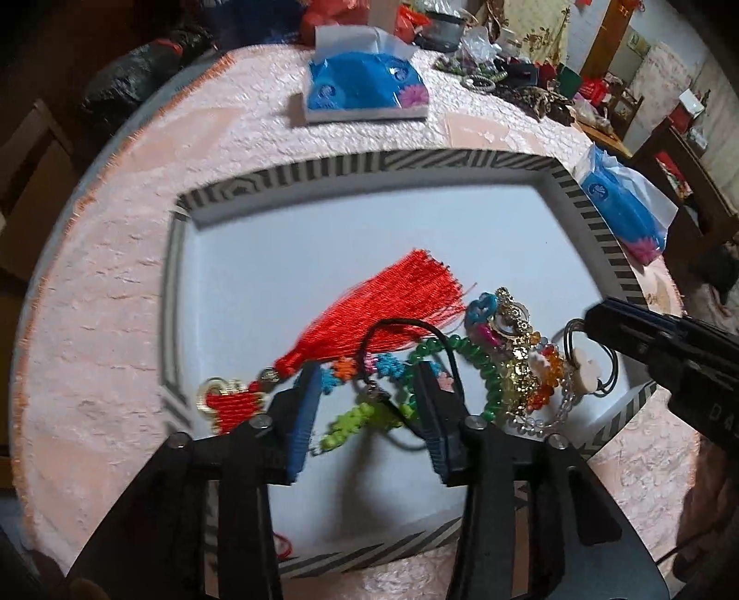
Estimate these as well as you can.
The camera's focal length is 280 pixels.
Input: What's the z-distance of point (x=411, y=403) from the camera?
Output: About 14.1 cm
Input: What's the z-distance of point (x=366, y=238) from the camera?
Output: About 18.8 cm
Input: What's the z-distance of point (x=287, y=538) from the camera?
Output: About 11.1 cm
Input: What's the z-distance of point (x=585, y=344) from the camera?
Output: About 16.9 cm
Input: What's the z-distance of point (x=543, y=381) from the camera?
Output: About 15.2 cm
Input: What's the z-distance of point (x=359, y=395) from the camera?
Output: About 14.8 cm
